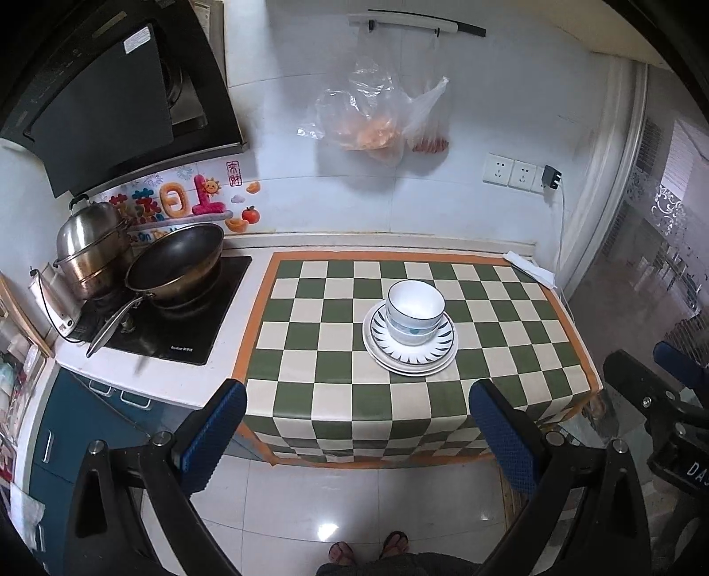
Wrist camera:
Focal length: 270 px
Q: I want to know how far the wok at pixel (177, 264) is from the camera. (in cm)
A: About 69.3 centimetres
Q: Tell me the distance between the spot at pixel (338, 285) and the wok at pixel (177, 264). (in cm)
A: About 50.4 centimetres
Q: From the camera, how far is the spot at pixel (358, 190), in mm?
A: About 745 millimetres
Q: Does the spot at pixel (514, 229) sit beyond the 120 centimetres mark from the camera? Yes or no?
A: No
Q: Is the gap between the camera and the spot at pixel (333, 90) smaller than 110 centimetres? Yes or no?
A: Yes
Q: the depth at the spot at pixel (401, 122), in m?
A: About 0.501 metres
